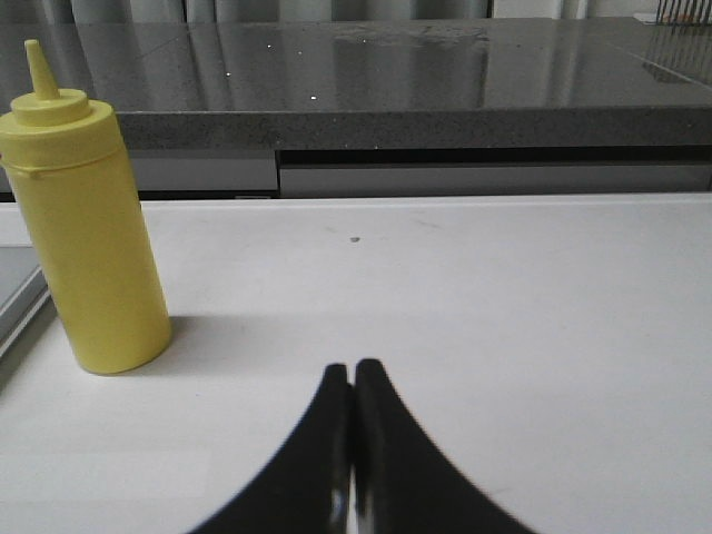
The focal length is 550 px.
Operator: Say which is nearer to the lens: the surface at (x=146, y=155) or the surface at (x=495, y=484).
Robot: The surface at (x=495, y=484).
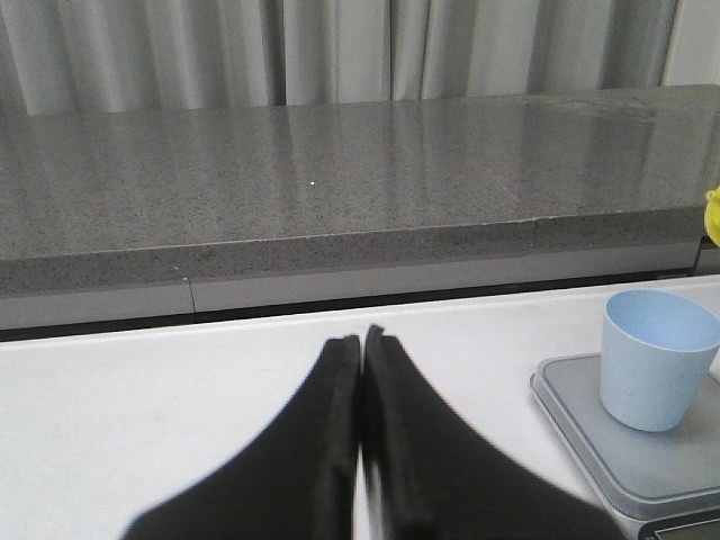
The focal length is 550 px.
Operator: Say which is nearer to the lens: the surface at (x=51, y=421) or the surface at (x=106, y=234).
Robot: The surface at (x=51, y=421).
